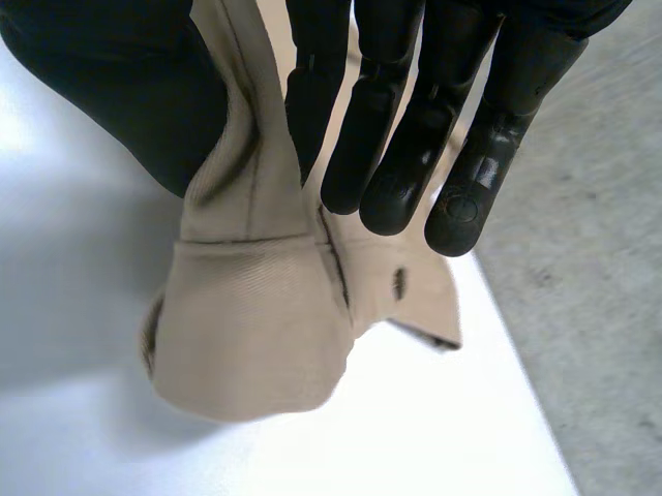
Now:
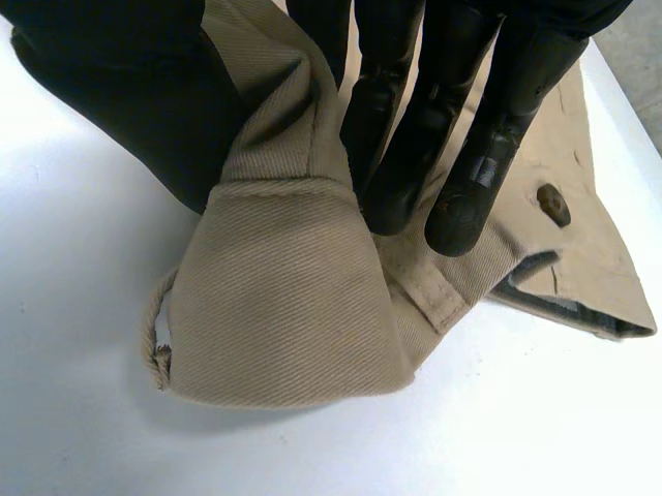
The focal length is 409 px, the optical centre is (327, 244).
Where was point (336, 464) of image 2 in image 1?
out of view
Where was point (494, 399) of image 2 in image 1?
out of view
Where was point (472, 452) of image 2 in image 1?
out of view
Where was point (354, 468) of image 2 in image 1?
out of view
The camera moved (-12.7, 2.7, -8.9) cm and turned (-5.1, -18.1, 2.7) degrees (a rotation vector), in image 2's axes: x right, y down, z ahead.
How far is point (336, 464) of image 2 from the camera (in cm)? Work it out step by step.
In image 1: out of view, so can't triangulate
Depth ≈ 13.2 cm
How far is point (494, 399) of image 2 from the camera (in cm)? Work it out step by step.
In image 1: out of view, so can't triangulate
Depth ≈ 18.5 cm
